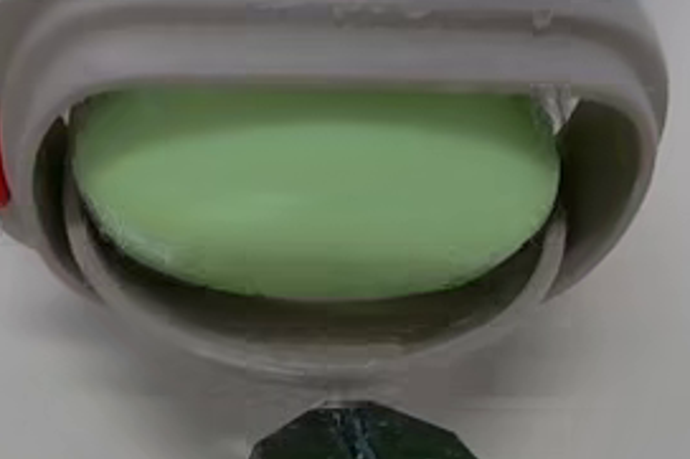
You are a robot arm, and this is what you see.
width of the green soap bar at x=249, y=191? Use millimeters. 19 millimeters
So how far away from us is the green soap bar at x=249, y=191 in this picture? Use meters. 0.090 meters
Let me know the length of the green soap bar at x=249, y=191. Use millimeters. 45 millimeters
